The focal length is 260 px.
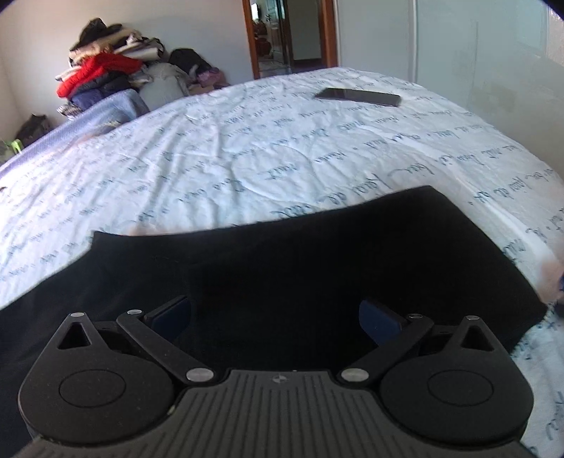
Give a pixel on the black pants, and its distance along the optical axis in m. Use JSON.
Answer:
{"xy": [317, 265], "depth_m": 0.178}

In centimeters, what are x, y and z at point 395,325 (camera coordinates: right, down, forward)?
(4.4, 3.7, 9.1)

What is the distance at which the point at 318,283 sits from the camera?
168 millimetres

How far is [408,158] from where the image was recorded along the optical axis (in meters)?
0.271

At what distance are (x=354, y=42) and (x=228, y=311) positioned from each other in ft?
4.883

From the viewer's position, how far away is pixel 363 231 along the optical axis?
193 millimetres

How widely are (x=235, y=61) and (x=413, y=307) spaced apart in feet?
8.693

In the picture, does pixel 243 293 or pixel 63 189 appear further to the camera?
pixel 63 189

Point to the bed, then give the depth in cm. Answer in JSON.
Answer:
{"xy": [246, 158], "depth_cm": 30.8}

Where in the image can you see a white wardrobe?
[476, 52]

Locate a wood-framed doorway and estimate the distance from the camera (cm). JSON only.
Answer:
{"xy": [289, 35], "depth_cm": 330.7}

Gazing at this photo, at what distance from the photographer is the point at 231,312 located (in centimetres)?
15.9

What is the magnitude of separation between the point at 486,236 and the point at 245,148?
0.947ft

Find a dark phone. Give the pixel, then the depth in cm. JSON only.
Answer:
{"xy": [358, 96], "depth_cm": 44.2}

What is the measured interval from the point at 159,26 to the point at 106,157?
2.252 m

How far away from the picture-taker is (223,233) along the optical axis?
0.209m

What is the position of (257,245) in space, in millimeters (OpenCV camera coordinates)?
(-18, 12, 196)

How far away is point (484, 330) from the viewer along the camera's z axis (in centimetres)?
6.8

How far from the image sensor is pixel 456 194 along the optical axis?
0.220m

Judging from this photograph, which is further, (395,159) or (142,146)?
(142,146)

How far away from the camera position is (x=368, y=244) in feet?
0.605

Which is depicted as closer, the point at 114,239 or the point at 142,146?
the point at 114,239
